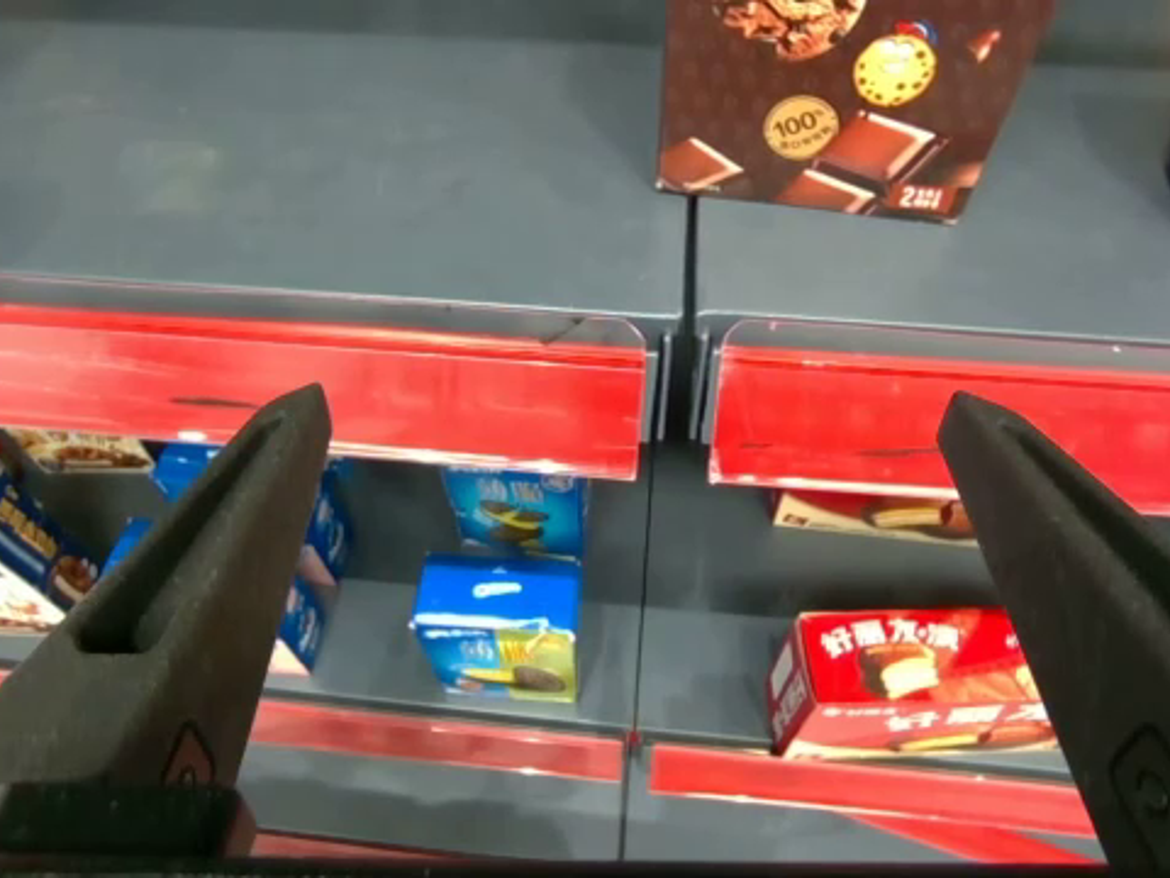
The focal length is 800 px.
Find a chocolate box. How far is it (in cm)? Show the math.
Location: (856, 98)
Edges: (661, 110), (1010, 110)
Span in the image = 1010 - 661 = 349 px
True span ≈ 9.1 cm
Depth = focal length × true span / span in the image = 800 × 9.1 / 349 = 20.9 cm
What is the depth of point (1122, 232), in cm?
23.4
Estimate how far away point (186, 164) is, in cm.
26.6
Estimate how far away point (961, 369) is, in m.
0.21
